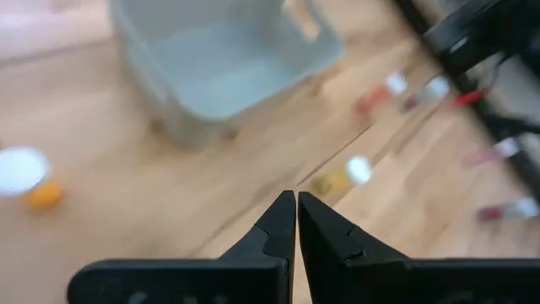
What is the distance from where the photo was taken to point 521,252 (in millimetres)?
447

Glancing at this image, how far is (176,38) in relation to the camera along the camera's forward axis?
293 mm

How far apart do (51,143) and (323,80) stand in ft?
1.024

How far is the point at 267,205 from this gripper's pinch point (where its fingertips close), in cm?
17.3

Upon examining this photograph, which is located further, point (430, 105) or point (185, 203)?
point (430, 105)

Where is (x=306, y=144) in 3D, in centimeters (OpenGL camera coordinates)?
(4.1, 1.2, -32.8)

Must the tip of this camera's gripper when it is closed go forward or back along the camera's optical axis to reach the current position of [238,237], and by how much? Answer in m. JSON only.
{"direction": "forward", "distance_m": 0.146}

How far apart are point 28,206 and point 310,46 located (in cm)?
29.7

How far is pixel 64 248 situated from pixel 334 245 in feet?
0.714

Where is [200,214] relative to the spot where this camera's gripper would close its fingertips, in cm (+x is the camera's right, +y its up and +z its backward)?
(-7.5, -3.5, -13.8)

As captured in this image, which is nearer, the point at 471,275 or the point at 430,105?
the point at 471,275

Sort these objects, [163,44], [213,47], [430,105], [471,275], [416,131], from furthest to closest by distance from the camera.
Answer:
[430,105], [416,131], [213,47], [163,44], [471,275]

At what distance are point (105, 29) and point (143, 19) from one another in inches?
2.21

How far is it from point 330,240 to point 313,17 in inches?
11.36

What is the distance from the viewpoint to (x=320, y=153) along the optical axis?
1.092ft

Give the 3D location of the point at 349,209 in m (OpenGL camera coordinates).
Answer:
(0.091, -0.064, -0.323)

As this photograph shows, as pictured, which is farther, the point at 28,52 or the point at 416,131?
the point at 416,131

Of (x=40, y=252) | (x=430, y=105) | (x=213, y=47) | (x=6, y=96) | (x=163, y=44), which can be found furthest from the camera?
(x=430, y=105)

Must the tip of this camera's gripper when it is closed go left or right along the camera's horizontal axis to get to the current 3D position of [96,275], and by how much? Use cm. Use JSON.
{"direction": "left", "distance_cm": 3.3}

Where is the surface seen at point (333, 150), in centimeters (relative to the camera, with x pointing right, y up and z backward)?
(7.7, 0.5, -34.4)

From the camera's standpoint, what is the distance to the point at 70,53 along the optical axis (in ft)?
0.804

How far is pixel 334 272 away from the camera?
63 millimetres

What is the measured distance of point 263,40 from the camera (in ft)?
1.144

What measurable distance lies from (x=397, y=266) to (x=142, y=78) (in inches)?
9.41

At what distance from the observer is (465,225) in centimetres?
40.7

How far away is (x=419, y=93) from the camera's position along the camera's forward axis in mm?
427

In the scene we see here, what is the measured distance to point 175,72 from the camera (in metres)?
0.284
